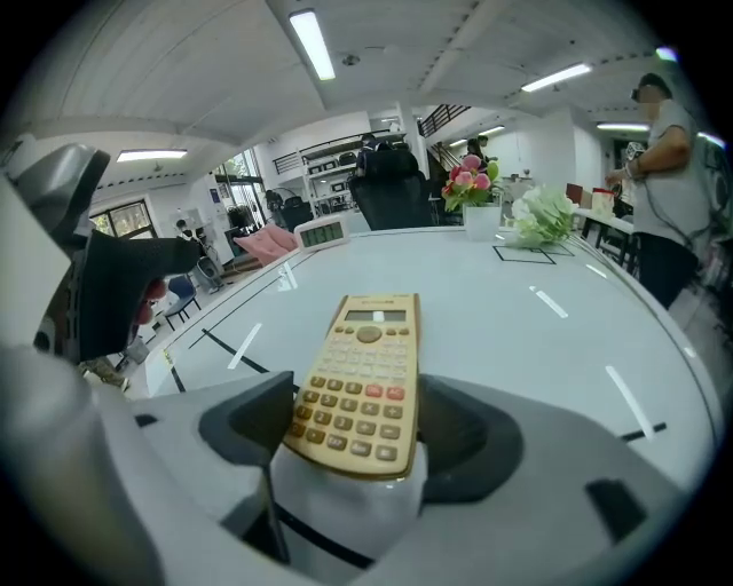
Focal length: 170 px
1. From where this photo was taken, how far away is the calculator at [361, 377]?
4.3 inches
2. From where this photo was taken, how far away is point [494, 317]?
5.5 inches
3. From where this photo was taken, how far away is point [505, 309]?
5.6 inches
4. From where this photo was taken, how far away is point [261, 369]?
5.9 inches
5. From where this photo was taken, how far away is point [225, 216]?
150.0 inches
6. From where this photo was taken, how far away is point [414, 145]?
98.9 inches
